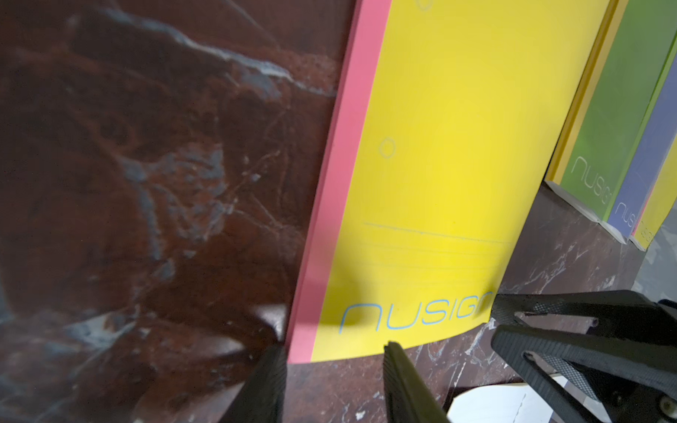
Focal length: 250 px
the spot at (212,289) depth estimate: 0.078 m
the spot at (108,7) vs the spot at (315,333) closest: the spot at (108,7)
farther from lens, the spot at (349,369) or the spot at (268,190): the spot at (349,369)
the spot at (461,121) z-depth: 0.110 m
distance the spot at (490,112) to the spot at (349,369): 0.132 m
